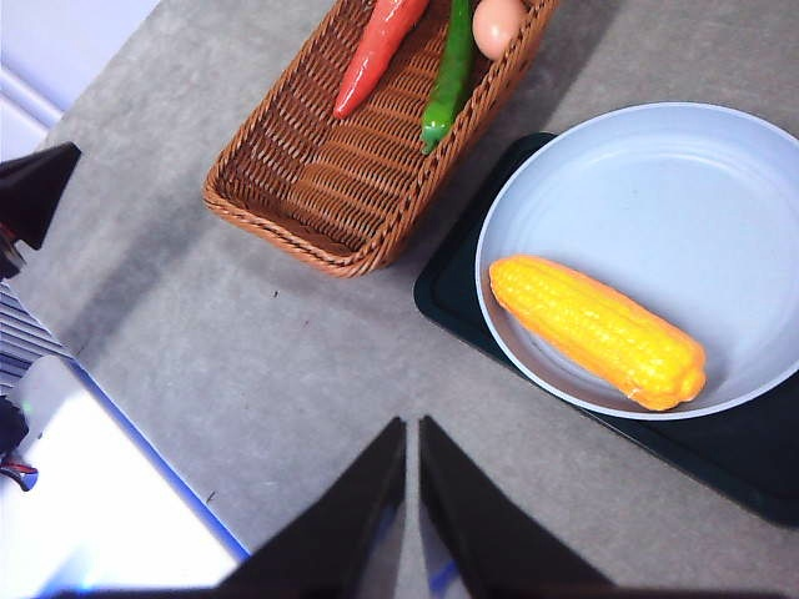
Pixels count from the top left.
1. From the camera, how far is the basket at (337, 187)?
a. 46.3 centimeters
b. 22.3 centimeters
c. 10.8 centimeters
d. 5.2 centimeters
a
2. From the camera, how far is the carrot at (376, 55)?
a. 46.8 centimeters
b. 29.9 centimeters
a
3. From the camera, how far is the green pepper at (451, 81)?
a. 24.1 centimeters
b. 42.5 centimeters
b
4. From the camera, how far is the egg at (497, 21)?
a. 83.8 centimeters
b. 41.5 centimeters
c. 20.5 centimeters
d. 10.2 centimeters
b
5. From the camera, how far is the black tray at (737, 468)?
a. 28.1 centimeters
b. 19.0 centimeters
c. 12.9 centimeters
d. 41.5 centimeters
a
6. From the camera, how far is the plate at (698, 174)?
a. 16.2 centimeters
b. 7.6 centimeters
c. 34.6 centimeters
c
